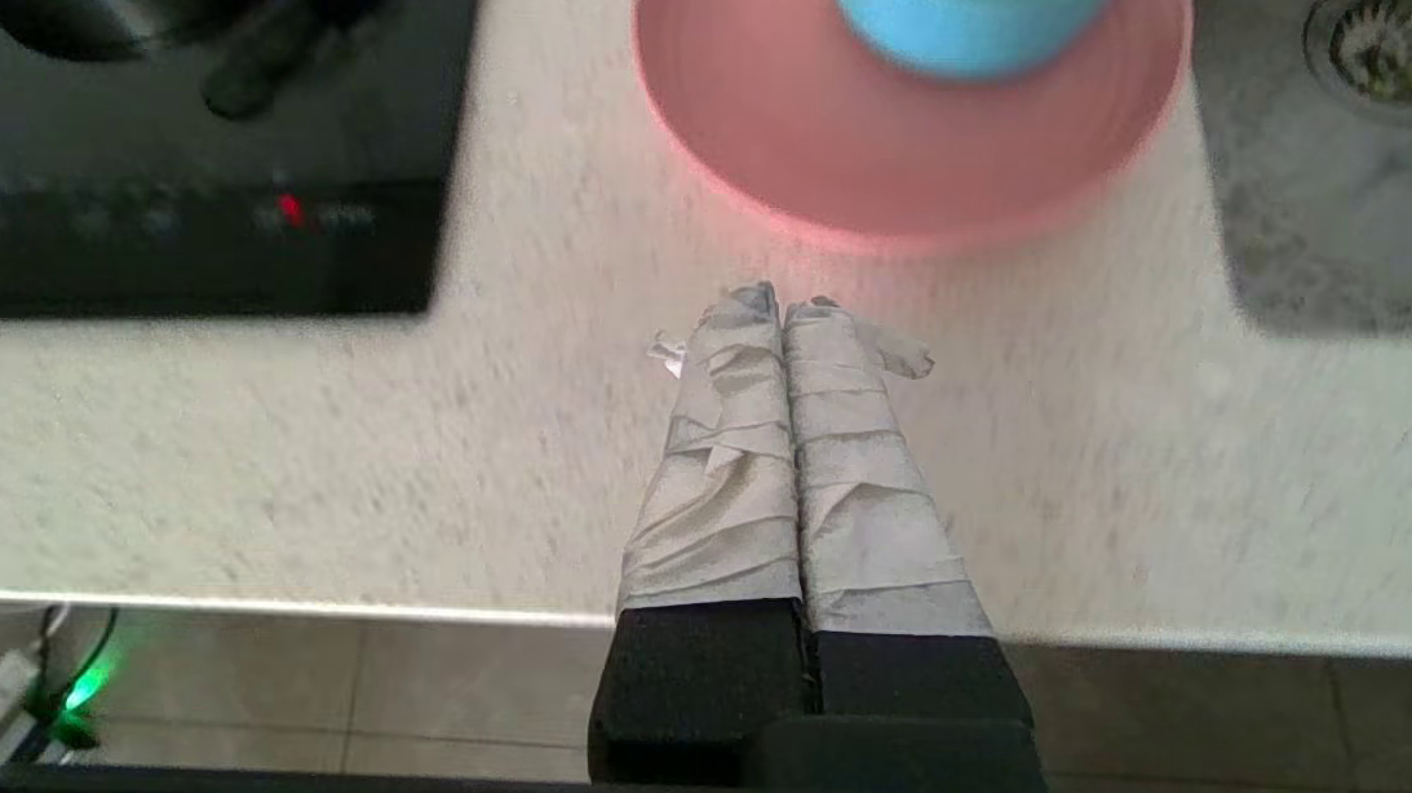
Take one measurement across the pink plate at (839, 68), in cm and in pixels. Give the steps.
Physical size ~ 18.0 cm
Edges: (636, 44), (1169, 107)
Size in the image = sqrt((1169 - 636)**2 + (107 - 44)**2) = 537 px
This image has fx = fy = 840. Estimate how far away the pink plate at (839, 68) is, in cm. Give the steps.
Depth = focal length * physical size / size in the image = 840 * 18.0 / 537 = 28.2 cm
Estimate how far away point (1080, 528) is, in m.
0.266
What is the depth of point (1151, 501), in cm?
26.6
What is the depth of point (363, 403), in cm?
30.8
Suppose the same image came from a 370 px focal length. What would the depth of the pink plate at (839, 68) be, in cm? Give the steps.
Depth = focal length * physical size / size in the image = 370 * 18.0 / 537 = 12.4 cm
